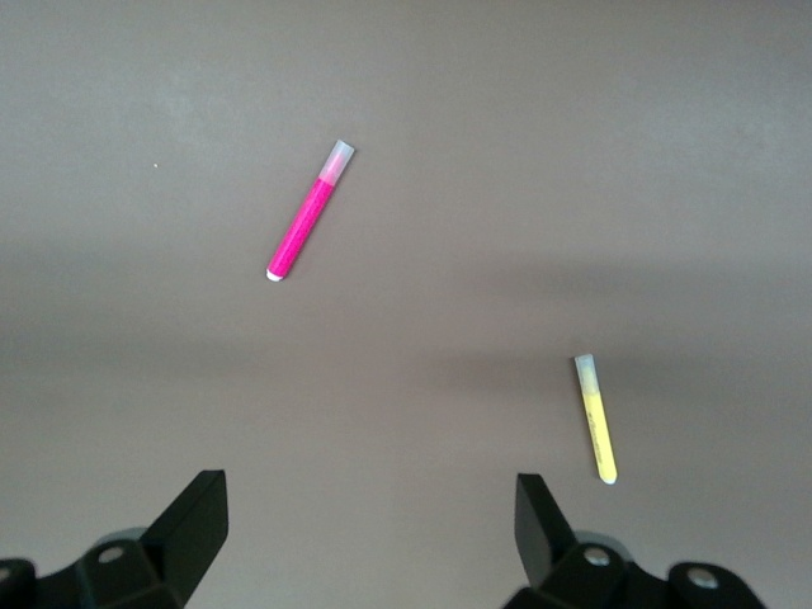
Q1. If the arm jogs its gripper a bit to the left in the camera image, does that move it toward or away from the pink pen @ [320, 193]?
A1. Toward

Q2. Cropping in from just one edge, from which edge, bottom or top, would the pink pen @ [320, 193] survive longer than the yellow pen @ [585, 362]?
A2. Bottom

Q3. Which side of the yellow pen @ [585, 362] is its near side to the gripper, right or left, as the camera sees it?
A3. Left

Q4. Which way would a fan aimed from the pink pen @ [320, 193] at the yellow pen @ [585, 362] push the air, left or right as seen by the camera?
A4. Right

